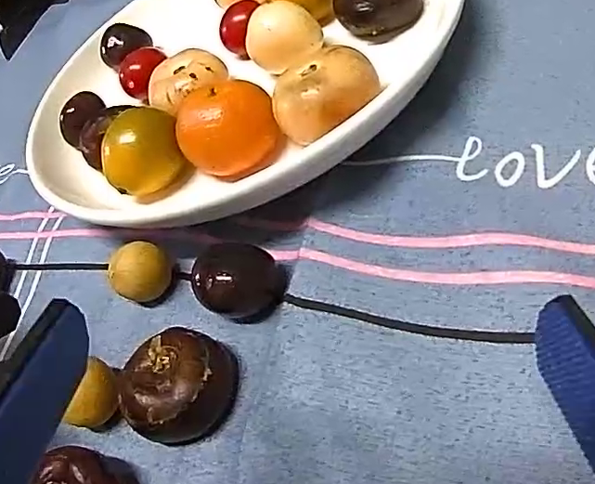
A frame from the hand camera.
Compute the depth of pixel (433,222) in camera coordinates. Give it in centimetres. About 20.1 centimetres.
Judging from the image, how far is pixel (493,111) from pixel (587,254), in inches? About 3.1 inches.
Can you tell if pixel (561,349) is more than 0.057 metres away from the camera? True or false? True.
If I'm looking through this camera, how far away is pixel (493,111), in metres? About 0.217 metres.
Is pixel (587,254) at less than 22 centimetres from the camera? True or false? True.
